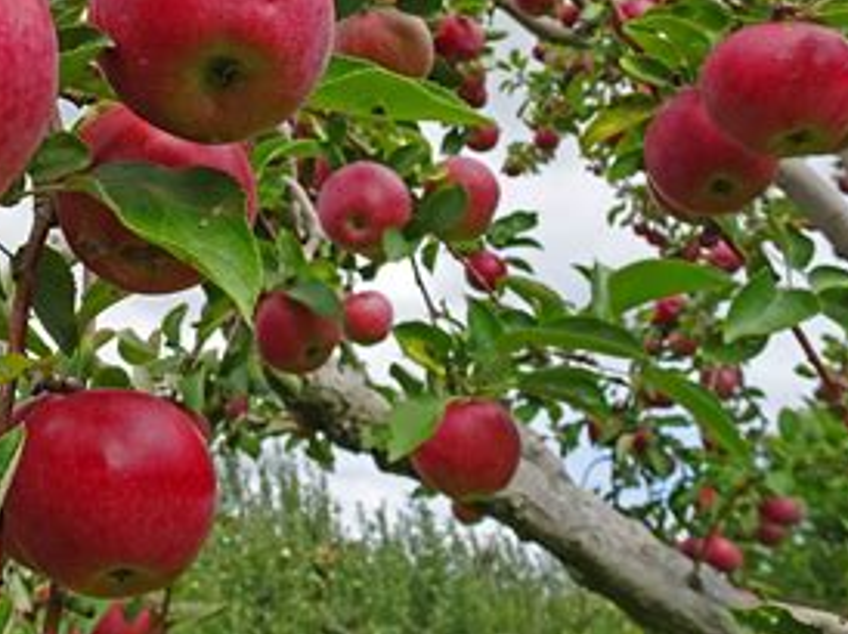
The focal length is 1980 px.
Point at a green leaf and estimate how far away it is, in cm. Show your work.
Pixel: (187, 221)
Edge pixels: (103, 165), (261, 273)
Span in the image = sqrt((261 - 103)^2 + (273 - 165)^2) = 191 px
Actual span: about 5.4 cm
Distance = focal length * actual span / span in the image = 1980 * 5.4 / 191 = 56.0 cm
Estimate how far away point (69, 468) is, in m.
0.61
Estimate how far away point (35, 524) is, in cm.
61.7
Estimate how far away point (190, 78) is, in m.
0.54
